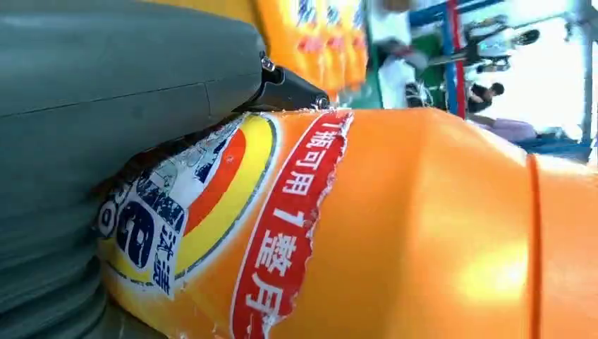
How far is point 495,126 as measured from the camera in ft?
7.37

